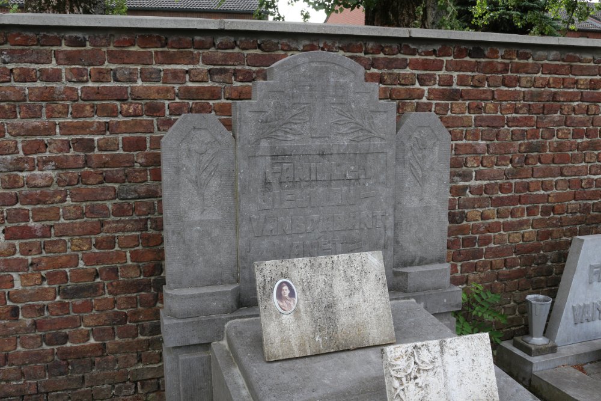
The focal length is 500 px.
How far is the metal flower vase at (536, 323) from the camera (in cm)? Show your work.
Endpoints: (539, 294), (536, 345)
True span: about 34.0 cm
Apparent span = sqrt((539 - 536)^2 + (345 - 294)^2) = 51 px
Distance = focal length * true span / apparent span = 500 * 34.0 / 51 = 333.3 cm
